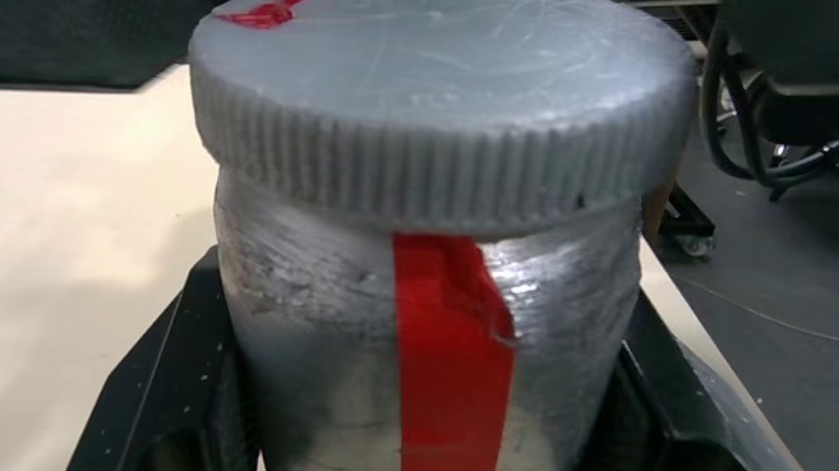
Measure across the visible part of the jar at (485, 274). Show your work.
Actual size ≈ 4.3 cm
Edge pixels: (221, 274), (637, 274)
Size in the image = 637 - 221 = 416 px
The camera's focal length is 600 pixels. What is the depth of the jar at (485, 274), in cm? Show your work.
Depth = focal length × actual size / size in the image = 600 × 4.3 / 416 = 6.2 cm
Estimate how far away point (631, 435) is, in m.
0.06
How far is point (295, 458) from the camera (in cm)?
6.8
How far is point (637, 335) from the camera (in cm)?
6.6
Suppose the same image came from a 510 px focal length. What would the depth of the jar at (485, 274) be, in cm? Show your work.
Depth = focal length × actual size / size in the image = 510 × 4.3 / 416 = 5.3 cm
